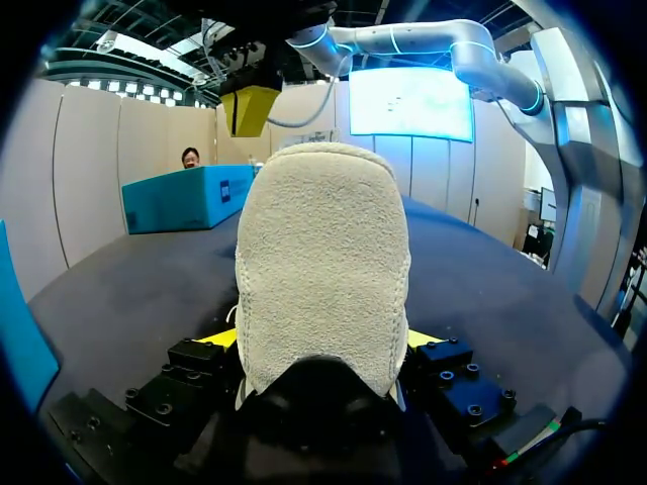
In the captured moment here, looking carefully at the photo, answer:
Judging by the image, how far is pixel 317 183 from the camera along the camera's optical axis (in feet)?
0.246

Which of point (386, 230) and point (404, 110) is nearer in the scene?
point (386, 230)

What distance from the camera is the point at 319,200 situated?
75 millimetres

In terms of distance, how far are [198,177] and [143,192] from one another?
0.184m

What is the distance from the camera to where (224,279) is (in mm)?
232

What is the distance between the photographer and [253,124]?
0.429 feet

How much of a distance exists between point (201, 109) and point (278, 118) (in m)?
1.103

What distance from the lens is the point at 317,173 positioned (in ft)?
0.245

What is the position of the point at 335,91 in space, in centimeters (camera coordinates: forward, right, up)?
(187.9, 15.1, 170.5)

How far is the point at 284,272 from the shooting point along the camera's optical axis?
2.97 inches

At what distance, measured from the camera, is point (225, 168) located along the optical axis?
1.601ft

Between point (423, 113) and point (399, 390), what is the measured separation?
1.832m

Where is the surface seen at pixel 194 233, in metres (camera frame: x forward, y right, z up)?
(0.405, -0.274, 0.030)

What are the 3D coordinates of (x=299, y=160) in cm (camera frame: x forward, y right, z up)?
(7.5, -0.8, 3.3)

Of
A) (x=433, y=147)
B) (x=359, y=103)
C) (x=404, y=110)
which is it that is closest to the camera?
(x=404, y=110)

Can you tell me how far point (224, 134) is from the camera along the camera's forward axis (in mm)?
2314

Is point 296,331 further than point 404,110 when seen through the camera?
No

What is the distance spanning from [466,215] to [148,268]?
2686 millimetres

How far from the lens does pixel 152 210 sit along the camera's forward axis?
1.319 feet

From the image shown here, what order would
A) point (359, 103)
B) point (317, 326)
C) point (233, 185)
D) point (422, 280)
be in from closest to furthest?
1. point (317, 326)
2. point (422, 280)
3. point (233, 185)
4. point (359, 103)

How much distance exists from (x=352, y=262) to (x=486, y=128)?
2829 millimetres

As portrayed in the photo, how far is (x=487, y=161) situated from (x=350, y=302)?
275.5 cm

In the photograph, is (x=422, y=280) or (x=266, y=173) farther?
(x=422, y=280)
